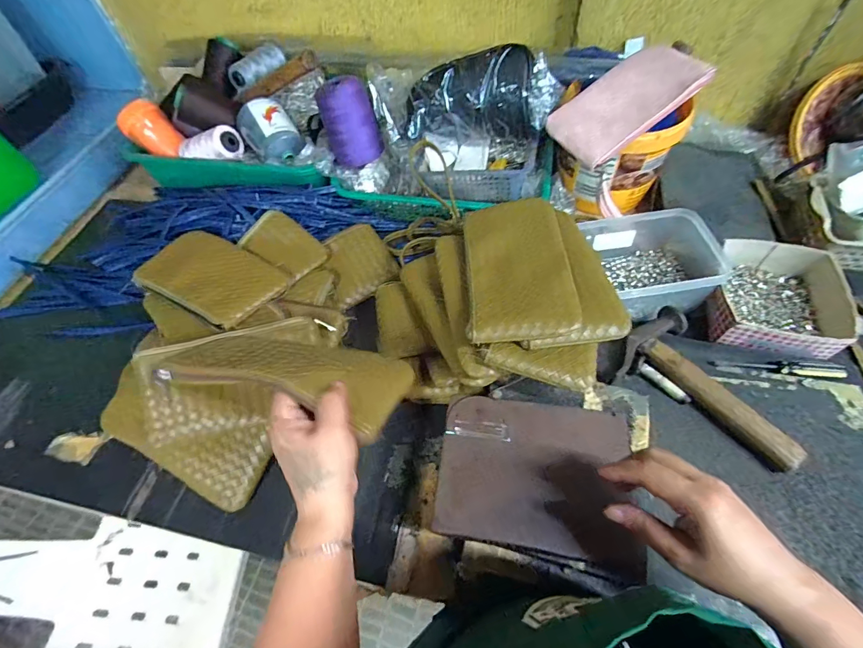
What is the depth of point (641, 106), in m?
0.559
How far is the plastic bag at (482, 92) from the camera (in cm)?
57.9
